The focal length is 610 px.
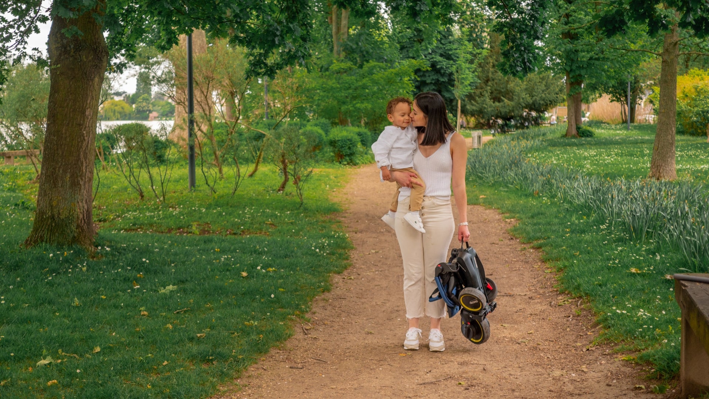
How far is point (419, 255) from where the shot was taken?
4.57 meters

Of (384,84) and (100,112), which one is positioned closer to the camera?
(100,112)

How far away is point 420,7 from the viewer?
9.78m

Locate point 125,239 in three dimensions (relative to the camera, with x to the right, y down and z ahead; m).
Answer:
(-3.14, 0.55, 8.41)

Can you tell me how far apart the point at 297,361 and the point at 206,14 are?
18.5ft

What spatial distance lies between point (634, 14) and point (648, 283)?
3016 mm

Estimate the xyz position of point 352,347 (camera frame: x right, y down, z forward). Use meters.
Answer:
(-0.02, 1.21, 5.04)

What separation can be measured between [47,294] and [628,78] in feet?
106

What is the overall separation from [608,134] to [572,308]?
30425 millimetres

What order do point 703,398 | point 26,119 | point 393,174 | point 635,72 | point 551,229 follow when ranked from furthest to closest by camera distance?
1. point 635,72
2. point 26,119
3. point 551,229
4. point 393,174
5. point 703,398

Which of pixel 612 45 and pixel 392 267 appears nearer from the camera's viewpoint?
pixel 392 267

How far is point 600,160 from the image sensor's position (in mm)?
18219

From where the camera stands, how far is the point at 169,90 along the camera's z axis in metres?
14.6

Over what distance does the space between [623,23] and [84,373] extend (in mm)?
6851

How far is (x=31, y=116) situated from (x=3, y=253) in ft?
23.6

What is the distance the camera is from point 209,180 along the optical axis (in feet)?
51.0

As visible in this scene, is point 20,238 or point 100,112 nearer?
point 20,238

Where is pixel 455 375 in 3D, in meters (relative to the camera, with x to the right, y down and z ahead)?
(0.70, 1.21, 4.22)

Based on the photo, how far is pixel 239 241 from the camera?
873 cm

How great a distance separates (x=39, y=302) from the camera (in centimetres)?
553

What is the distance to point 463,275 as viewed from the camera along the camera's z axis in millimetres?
4203

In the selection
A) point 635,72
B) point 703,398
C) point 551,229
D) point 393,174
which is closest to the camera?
point 703,398

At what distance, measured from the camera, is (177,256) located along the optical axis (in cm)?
760
